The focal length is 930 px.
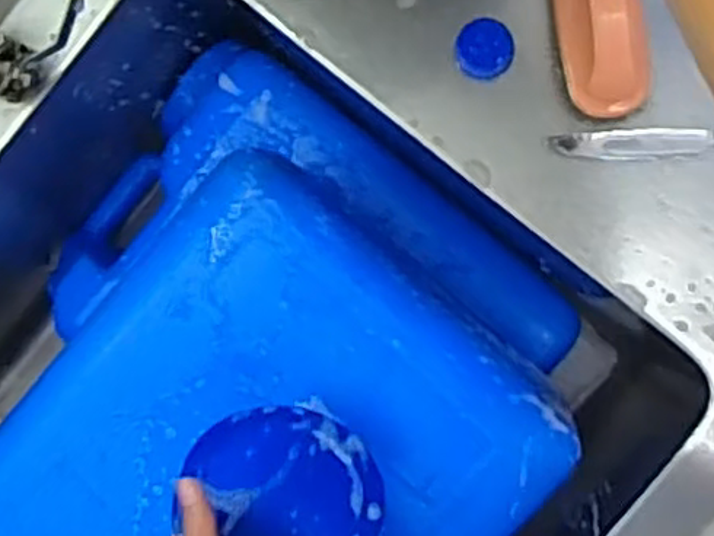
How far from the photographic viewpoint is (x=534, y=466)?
0.608 m

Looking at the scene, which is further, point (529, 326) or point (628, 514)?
point (529, 326)

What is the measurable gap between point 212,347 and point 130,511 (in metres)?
0.128

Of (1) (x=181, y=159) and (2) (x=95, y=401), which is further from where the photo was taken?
(1) (x=181, y=159)

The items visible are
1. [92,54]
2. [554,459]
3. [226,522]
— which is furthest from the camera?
[92,54]

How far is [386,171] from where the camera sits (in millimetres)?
783

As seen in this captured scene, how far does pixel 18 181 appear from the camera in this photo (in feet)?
2.438

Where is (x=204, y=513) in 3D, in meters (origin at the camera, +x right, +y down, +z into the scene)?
(-0.081, 0.131, 0.499)

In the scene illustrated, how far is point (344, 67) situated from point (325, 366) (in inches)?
8.22

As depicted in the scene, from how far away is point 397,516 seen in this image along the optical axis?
0.622m

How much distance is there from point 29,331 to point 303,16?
0.512 meters

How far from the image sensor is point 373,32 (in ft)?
2.105

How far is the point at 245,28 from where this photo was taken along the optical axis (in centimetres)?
84.1

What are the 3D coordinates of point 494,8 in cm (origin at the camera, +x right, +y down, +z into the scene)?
(9.4, -17.9, 63.2)

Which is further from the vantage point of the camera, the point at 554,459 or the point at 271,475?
the point at 554,459

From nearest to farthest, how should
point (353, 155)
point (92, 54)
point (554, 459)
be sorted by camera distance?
point (554, 459), point (92, 54), point (353, 155)

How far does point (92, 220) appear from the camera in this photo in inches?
34.98

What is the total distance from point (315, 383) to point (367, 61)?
0.740 ft

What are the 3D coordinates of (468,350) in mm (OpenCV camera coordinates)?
(73, 54, 613)

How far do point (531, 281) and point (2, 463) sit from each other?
0.437m

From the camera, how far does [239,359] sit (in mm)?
618

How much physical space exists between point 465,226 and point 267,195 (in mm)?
227

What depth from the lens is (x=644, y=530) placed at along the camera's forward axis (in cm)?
62.7
